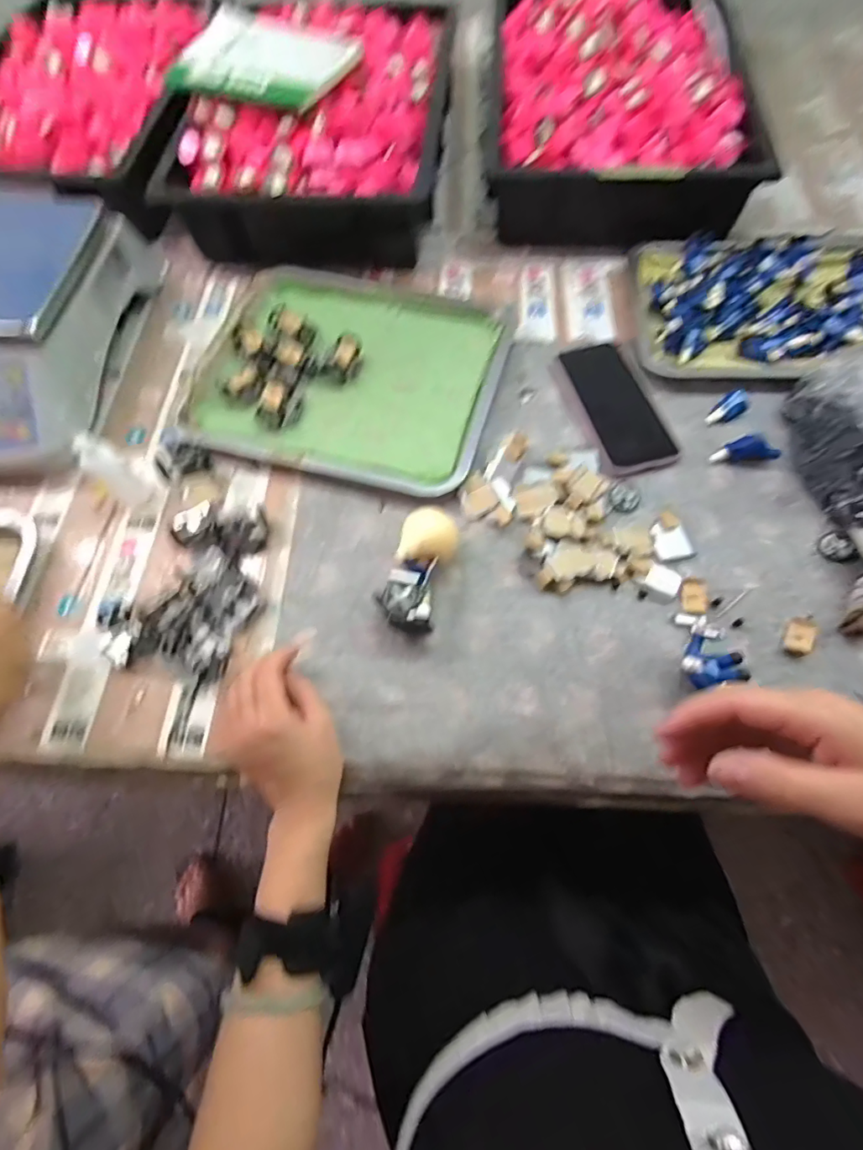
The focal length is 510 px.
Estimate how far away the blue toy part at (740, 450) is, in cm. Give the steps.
Edge pixels: (709, 456), (780, 451)
Physical size across the line of sight ≈ 6.7 cm
Size in pixels = √((780 − 709)² + (456 − 451)²) = 71 px
Distance from the camera = focal length × physical size / size in pixels = 510 × 6.7 / 71 = 48.1 cm
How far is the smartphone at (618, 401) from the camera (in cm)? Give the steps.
Edge pixels: (583, 346), (648, 471)
Physical size across the line of sight ≈ 14.2 cm
Size in pixels = √((648 − 583)² + (471 − 346)²) = 141 px
Distance from the camera = focal length × physical size / size in pixels = 510 × 14.2 / 141 = 51.4 cm
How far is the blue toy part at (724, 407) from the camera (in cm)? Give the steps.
Edge pixels: (705, 421), (748, 396)
Physical size across the line of sight ≈ 4.9 cm
Size in pixels = √((748 − 705)² + (421 − 396)²) = 50 px
Distance from the camera = focal length × physical size / size in pixels = 510 × 4.9 / 50 = 50.0 cm
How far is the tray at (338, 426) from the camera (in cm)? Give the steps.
Edge pixels: (209, 349), (490, 412)
Physical size across the line of sight ≈ 30.6 cm
Size in pixels = √((490 − 209)² + (412 − 349)²) = 288 px
Distance from the camera = focal length × physical size / size in pixels = 510 × 30.6 / 288 = 54.2 cm
